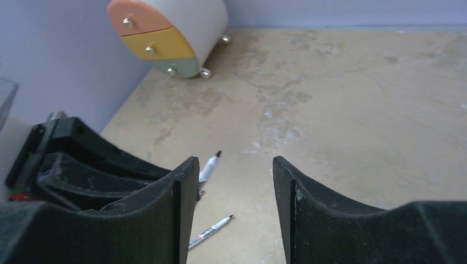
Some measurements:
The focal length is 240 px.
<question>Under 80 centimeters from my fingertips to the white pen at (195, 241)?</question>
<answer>yes</answer>
